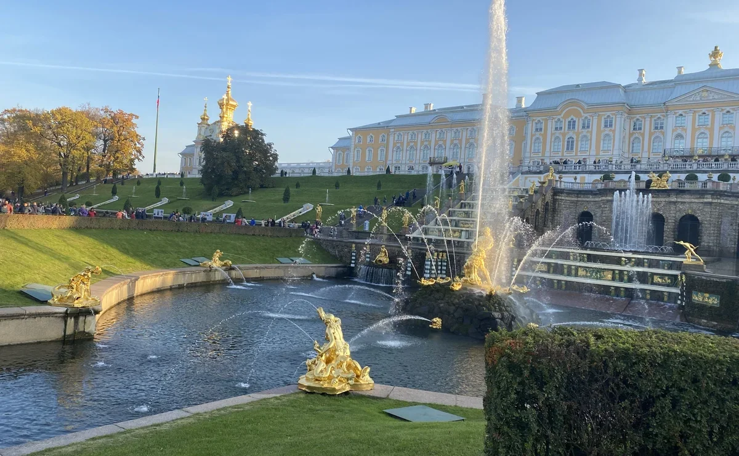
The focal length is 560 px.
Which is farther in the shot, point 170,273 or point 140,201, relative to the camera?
point 140,201

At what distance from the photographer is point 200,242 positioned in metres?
32.8

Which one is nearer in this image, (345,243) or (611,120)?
(345,243)

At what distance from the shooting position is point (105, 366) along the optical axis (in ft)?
42.1

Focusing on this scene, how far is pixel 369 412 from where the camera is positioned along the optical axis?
923 cm

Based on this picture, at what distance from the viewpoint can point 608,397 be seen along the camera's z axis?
537 centimetres

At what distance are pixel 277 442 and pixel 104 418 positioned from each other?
13.7 ft

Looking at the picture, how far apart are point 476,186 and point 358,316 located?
2629 centimetres

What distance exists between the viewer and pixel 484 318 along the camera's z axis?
18750 millimetres

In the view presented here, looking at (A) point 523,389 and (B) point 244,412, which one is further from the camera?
(B) point 244,412

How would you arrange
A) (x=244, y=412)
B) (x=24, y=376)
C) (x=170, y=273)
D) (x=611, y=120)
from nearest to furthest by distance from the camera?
(x=244, y=412)
(x=24, y=376)
(x=170, y=273)
(x=611, y=120)

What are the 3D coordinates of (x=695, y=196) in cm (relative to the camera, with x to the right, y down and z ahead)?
(2031, -194, 3503)

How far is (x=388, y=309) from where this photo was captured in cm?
2281

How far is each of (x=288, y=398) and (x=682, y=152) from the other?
5822 centimetres

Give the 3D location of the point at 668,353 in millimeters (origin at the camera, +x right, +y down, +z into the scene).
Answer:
(2776, 1163, 5223)

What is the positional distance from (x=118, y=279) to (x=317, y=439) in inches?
633

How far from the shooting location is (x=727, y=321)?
20.1 meters

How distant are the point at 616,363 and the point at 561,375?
1.70ft

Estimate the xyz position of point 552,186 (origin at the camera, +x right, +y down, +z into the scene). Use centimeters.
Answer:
(1310, -297, 4022)

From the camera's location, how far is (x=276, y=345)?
15633 millimetres

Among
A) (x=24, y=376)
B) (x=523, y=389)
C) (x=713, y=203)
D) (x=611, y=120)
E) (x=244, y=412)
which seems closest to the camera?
(x=523, y=389)

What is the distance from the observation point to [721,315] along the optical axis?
805 inches

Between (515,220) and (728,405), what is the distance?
102ft
